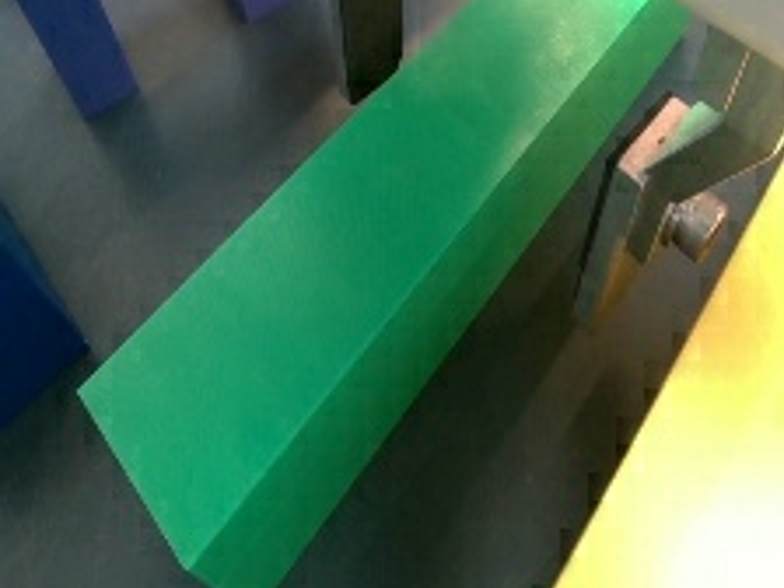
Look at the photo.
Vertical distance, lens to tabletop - 5.1 inches
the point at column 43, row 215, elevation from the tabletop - 0.0 inches
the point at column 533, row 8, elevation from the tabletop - 1.4 inches
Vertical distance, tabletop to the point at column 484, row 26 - 1.4 inches
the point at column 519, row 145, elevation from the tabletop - 1.4 inches
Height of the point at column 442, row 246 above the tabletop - 1.4 inches
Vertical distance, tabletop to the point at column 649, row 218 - 1.7 inches
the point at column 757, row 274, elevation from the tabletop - 2.1 inches
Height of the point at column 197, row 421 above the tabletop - 1.4 inches
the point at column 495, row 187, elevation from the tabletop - 1.4 inches
